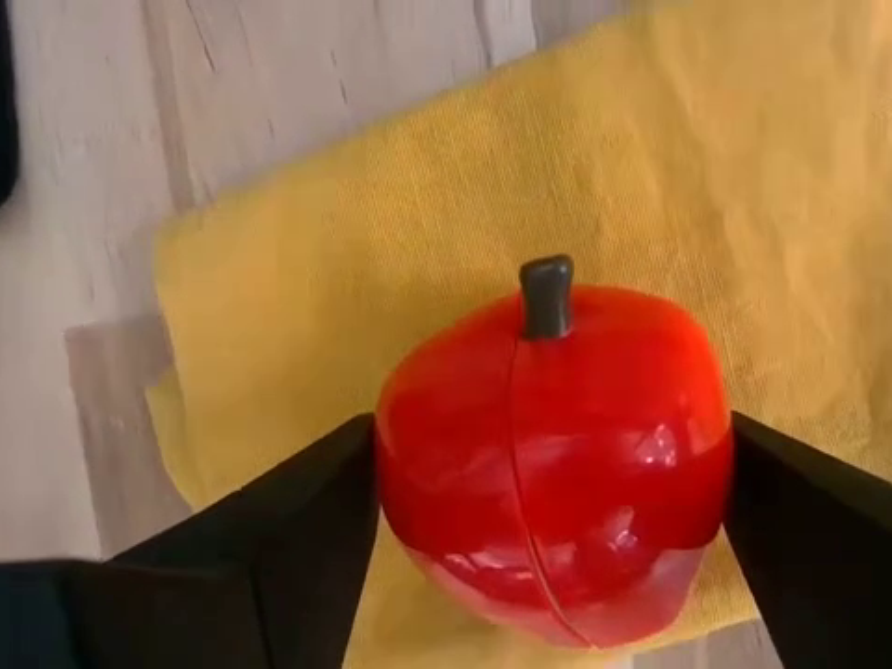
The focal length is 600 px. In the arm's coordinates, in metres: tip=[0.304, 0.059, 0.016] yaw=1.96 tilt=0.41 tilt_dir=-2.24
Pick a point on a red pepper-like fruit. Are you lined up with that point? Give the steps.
Red pepper-like fruit: at (556, 437)
Where the gripper would land: (555, 438)
Gap right in the picture ≈ 0.003 m
Gap up in the picture ≈ 0.005 m
Picture right, in the arm's axes = (cos(yaw), sin(yaw)) = (cos(1.96), sin(1.96)) = (-0.379, 0.925)
Picture up, in the arm's axes = (-sin(yaw), cos(yaw)) = (-0.925, -0.379)
Move = gap right × picture right + gap up × picture up = 0.003 × (-0.379, 0.925) + 0.005 × (-0.925, -0.379) = (-0.006, 0.001) m
New position = tip + move = (0.304, 0.059) + (-0.006, 0.001) = (0.298, 0.060) m
Length of the move = √((-0.006)² + 0.001²) = 0.006 m
Lined up (within 0.02 m)? 0.006 < 0.02, so yes
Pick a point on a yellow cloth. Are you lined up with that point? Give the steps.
Yellow cloth: at (792, 160)
Where the gripper would land: (555, 438)
Gap right in the picture ≈ 0.043 m
Gap up in the picture ≈ 0.050 m
Picture right, in the arm's axes = (cos(yaw), sin(yaw)) = (cos(1.96), sin(1.96)) = (-0.379, 0.925)
Picture up, in the arm's axes = (-sin(yaw), cos(yaw)) = (-0.925, -0.379)
Move = gap right × picture right + gap up × picture up = 0.043 × (-0.379, 0.925) + 0.050 × (-0.925, -0.379) = (-0.063, 0.021) m
New position = tip + move = (0.304, 0.059) + (-0.063, 0.021) = (0.241, 0.080) m
Length of the move = √((-0.063)² + 0.021²) = 0.066 m
Lined up (within 0.02 m)? 0.066 ≥ 0.02, so no
